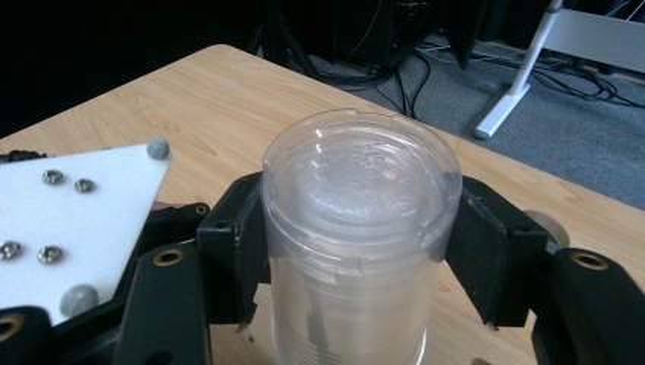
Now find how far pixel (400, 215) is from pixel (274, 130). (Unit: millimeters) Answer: 343 millimeters
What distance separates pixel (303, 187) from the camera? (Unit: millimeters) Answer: 86 millimeters
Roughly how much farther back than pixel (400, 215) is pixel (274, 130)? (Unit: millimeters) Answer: 327 millimeters
